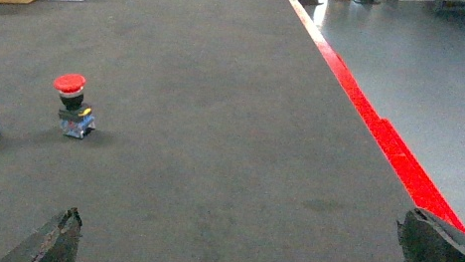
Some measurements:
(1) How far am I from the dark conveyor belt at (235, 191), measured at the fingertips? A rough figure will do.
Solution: ~0.35 m
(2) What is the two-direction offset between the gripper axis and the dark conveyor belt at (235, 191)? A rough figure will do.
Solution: right: 0.03 m, then down: 0.21 m
